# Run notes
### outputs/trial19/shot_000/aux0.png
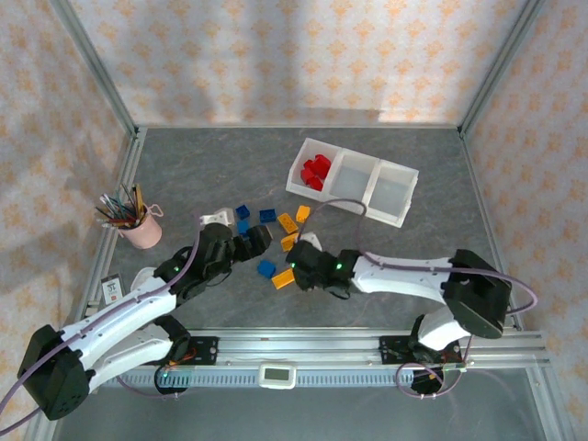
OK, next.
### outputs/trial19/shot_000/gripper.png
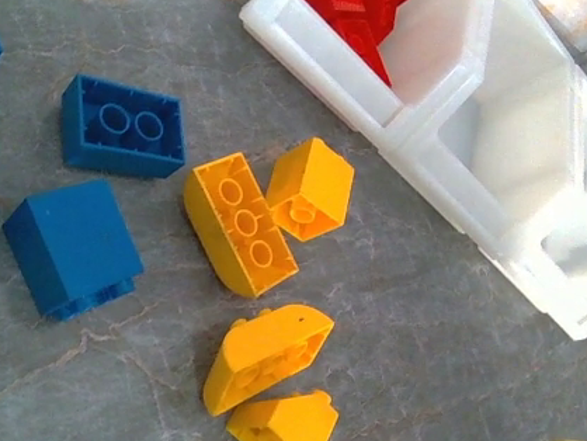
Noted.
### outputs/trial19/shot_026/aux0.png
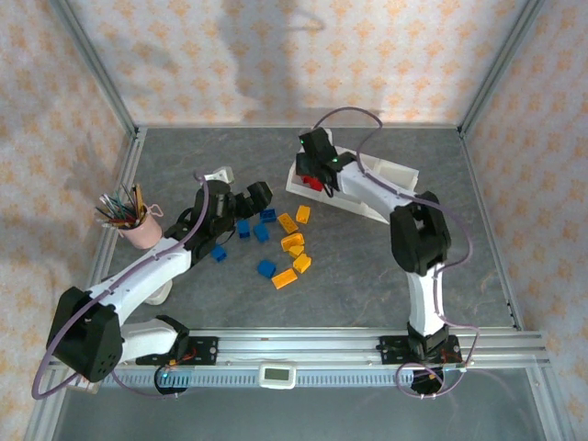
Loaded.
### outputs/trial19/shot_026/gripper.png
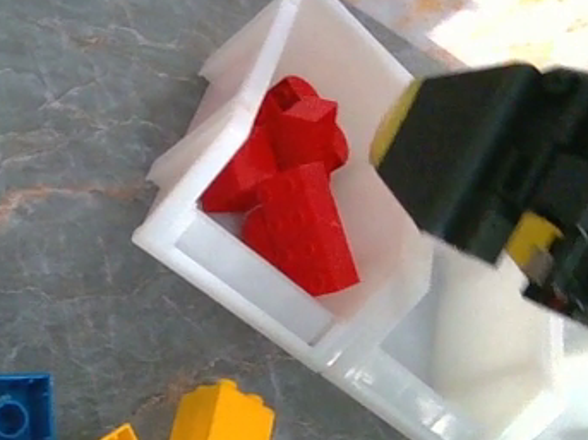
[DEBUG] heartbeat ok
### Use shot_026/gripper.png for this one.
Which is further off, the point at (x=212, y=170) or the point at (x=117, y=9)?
That would be the point at (x=117, y=9).

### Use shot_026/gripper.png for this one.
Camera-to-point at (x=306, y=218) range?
Its depth is about 32.9 cm.

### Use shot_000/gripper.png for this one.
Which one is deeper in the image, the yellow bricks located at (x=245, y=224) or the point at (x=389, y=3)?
That would be the point at (x=389, y=3).

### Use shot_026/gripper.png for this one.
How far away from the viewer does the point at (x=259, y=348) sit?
The point at (x=259, y=348) sits about 35.4 cm away.

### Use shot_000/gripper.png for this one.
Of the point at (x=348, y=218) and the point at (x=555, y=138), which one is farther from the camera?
The point at (x=555, y=138), it's more distant.

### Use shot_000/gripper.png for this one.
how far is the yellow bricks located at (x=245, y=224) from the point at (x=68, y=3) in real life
~13.0 cm

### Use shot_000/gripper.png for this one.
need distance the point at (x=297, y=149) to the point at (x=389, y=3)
The distance is about 14.7 cm.

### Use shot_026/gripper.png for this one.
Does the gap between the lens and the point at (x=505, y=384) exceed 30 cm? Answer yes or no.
Yes

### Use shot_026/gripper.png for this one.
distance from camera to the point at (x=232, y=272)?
It's roughly 30.9 cm from the lens.

